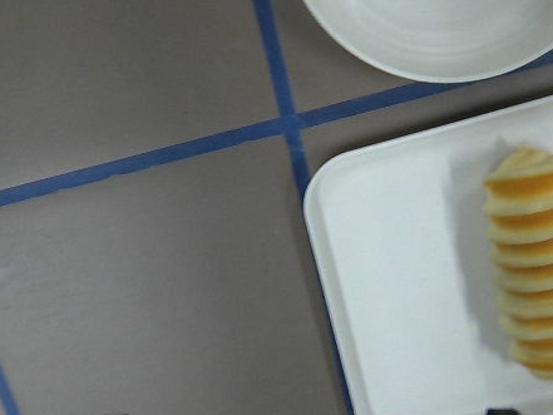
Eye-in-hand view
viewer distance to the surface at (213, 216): 15 in.
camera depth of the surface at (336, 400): 17 in.
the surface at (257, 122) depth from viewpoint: 14 in.
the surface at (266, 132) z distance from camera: 14 in.
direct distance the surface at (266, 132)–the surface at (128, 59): 4 in.
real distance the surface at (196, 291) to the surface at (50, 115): 6 in.
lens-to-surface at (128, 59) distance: 14 in.
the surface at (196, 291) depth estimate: 16 in.
